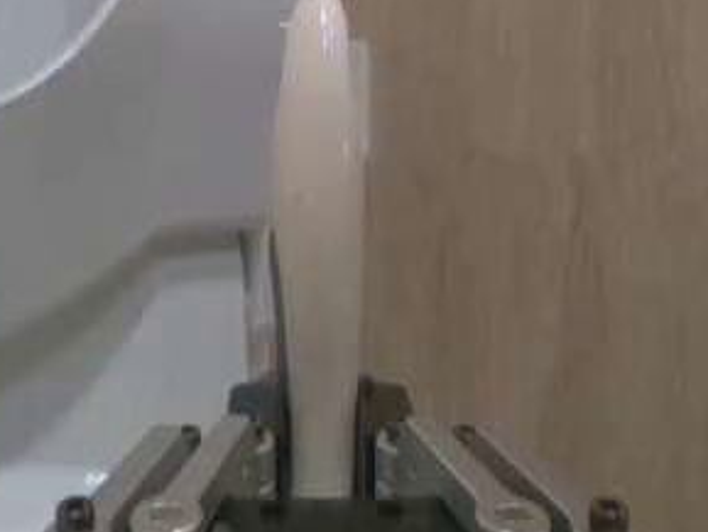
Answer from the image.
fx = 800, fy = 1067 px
Tell me the distance between the camera and the surface at (175,194).
[A] 32.4 cm
[B] 68.1 cm
[C] 47.0 cm
[D] 22.4 cm
A
What's the distance from my viewpoint to the surface at (86,133)?
[A] 61.2 cm
[B] 88.2 cm
[C] 42.4 cm
[D] 29.4 cm
D
What's the z-distance of the surface at (150,234) from the camera?
[A] 31.9 cm
[B] 61.1 cm
[C] 16.7 cm
[D] 116.7 cm
A
How much extra depth does the surface at (581,82) have over the surface at (349,305)?
[A] 44.4 cm
[B] 95.1 cm
A
Of the surface at (91,79) and the surface at (238,194), is the latter farther from the camera?
[A] No
[B] Yes
B
